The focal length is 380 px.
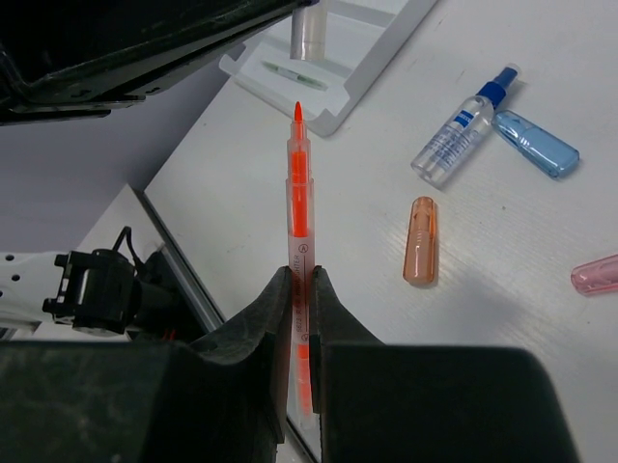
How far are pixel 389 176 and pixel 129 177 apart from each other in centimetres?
49.4

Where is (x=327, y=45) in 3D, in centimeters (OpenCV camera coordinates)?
(1.5, -25.4, 52.3)

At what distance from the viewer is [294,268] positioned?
0.136m

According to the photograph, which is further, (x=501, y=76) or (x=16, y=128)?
(x=16, y=128)

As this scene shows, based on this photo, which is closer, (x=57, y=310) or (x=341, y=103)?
(x=57, y=310)

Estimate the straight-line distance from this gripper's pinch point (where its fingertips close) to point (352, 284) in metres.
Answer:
0.239

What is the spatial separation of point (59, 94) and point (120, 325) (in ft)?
1.224

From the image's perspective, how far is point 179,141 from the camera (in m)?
0.691

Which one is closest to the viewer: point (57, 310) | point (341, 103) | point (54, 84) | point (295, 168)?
point (54, 84)

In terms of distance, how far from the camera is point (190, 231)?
0.549m

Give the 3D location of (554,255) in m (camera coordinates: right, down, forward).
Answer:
(0.188, 0.021, 0.297)

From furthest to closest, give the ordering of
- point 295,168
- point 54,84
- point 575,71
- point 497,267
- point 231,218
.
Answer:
1. point 231,218
2. point 575,71
3. point 497,267
4. point 295,168
5. point 54,84

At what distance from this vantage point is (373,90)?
1.501 feet

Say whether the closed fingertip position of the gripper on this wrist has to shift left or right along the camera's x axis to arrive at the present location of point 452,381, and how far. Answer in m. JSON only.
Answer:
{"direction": "right", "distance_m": 0.017}

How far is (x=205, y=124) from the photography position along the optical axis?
0.627 metres

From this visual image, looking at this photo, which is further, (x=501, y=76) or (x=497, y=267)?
(x=501, y=76)

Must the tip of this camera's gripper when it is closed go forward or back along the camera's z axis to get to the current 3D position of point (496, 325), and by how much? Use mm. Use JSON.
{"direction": "forward", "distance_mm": 152}

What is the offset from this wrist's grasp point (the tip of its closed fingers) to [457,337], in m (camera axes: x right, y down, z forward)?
(0.122, 0.071, 0.165)

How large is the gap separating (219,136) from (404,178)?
327mm

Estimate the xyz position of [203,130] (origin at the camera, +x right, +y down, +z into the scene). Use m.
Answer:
(-0.187, -0.161, 0.621)

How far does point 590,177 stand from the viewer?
0.991 ft

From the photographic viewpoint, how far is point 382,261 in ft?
1.223

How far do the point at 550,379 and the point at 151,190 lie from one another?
0.612 metres

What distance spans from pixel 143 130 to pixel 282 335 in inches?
25.92

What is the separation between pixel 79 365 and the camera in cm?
3.3

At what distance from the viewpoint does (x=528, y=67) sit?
363mm

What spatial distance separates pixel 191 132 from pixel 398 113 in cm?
37.1
